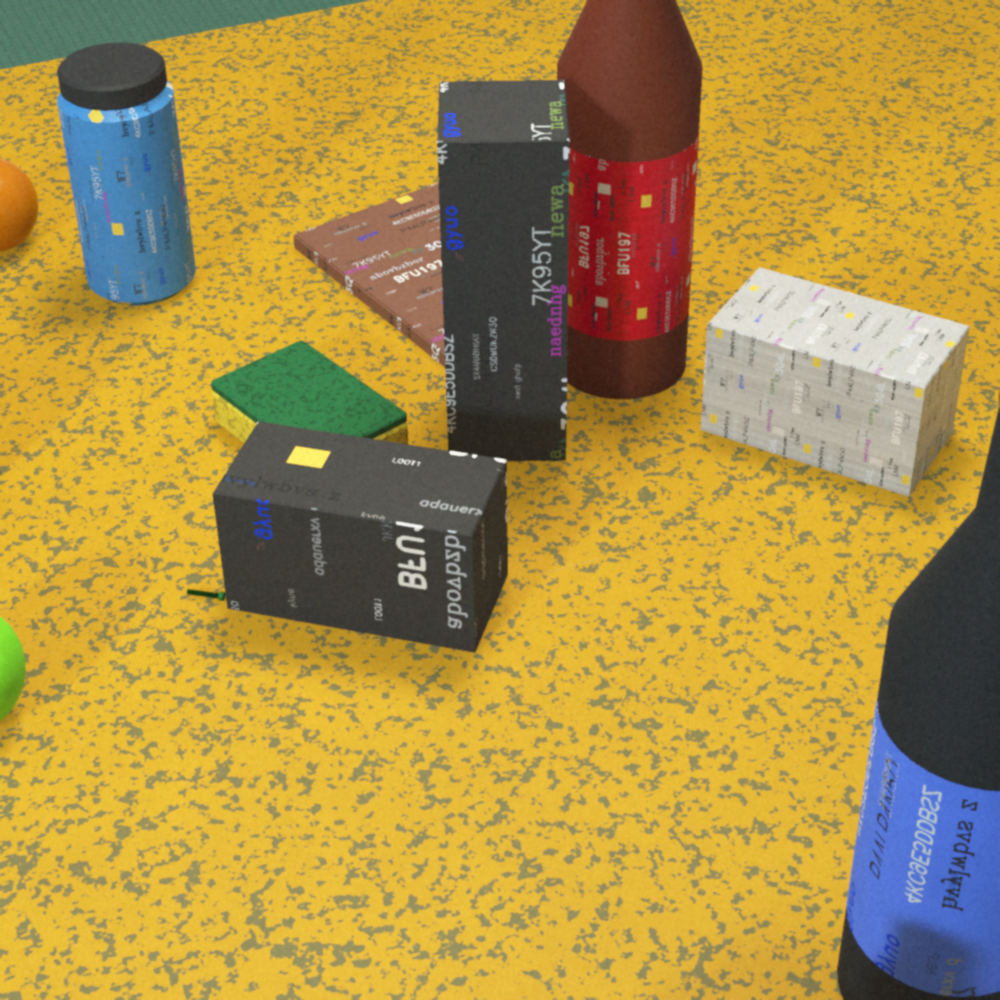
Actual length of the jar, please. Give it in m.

Approximately 0.154 m.

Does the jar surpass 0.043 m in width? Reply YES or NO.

YES

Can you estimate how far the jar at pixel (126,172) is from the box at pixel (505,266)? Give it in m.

About 0.271 m apart.

